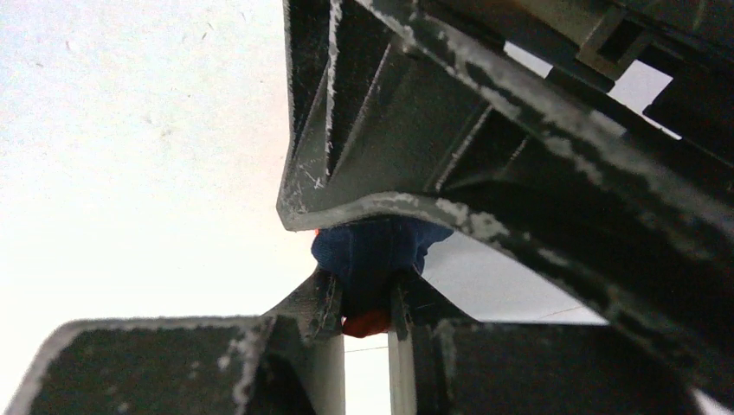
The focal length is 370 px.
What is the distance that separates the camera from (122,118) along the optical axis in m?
0.137

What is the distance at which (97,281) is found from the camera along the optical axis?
14.3 centimetres

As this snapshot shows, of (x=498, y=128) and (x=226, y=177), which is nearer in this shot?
(x=498, y=128)

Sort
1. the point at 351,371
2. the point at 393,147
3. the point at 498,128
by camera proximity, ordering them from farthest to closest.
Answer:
the point at 351,371 → the point at 393,147 → the point at 498,128

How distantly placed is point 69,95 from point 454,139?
14.2 centimetres

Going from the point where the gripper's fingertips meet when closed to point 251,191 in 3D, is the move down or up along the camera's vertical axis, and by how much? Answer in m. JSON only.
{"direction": "up", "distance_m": 0.025}

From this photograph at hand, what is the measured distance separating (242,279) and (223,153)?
54 millimetres

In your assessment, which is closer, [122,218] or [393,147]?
[393,147]

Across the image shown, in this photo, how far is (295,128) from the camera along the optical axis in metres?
0.111

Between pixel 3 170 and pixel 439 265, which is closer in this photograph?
pixel 3 170

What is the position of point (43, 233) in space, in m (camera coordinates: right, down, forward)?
(-0.120, 0.009, 0.135)

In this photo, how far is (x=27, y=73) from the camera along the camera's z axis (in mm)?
126

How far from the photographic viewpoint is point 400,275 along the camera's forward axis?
4.27 inches

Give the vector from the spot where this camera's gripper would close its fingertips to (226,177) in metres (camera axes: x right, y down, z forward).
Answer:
(-0.058, -0.030, 0.002)

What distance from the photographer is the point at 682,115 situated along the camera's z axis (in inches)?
3.40

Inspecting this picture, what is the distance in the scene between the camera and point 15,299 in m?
0.136

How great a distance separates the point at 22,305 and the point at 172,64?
0.106 meters

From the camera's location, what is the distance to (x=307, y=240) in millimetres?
167

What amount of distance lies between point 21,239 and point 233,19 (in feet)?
0.368

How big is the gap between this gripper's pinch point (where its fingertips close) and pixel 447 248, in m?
0.057

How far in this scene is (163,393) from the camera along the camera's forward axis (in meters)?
0.030

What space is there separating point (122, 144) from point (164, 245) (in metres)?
0.041

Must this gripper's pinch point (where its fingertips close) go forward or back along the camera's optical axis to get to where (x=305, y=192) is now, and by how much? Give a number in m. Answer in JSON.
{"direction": "back", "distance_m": 0.039}

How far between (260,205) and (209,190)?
0.81 inches

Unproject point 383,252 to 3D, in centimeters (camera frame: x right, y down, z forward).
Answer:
(0.4, 1.3, 10.8)

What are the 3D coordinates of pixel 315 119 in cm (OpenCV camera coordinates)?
(-1.5, -2.5, 10.4)

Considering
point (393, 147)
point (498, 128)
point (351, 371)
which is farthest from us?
point (351, 371)
